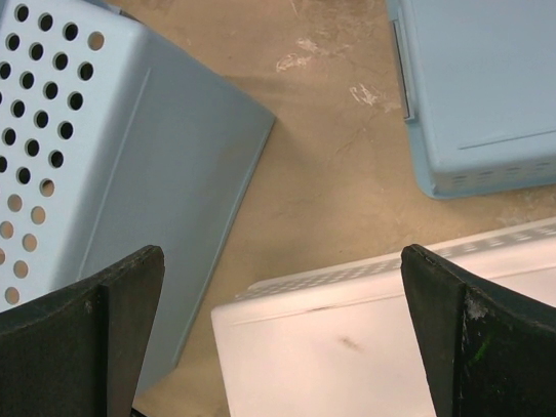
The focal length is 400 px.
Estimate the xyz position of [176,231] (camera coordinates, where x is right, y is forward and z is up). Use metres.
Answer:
(-0.072, 0.289, -0.016)

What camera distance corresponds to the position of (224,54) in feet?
1.281

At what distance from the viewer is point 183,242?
0.306 metres

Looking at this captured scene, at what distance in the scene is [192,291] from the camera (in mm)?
360

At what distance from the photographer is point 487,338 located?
86 millimetres

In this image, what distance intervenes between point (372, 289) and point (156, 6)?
372 mm

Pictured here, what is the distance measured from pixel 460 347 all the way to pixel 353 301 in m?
0.147

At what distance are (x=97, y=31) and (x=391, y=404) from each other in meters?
0.252

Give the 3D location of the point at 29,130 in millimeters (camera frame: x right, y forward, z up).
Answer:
(-123, 200, 39)

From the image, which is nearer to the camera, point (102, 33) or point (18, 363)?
point (18, 363)

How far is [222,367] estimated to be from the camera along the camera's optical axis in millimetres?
281

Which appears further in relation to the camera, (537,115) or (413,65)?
(413,65)

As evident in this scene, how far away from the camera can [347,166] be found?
1.106 ft

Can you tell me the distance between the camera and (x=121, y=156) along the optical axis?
0.674 feet

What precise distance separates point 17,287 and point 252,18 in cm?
30.1

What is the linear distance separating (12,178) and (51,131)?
3.4cm

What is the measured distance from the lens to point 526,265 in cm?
21.0

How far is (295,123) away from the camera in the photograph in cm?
35.7

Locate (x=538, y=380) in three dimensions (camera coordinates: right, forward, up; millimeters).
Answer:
(46, 69, -30)

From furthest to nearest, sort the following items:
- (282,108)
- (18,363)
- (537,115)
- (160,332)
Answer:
(282,108) → (160,332) → (537,115) → (18,363)

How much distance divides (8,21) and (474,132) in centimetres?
25.1

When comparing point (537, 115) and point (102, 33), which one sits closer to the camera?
point (102, 33)

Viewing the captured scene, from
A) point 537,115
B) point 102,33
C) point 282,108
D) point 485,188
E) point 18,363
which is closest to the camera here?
point 18,363
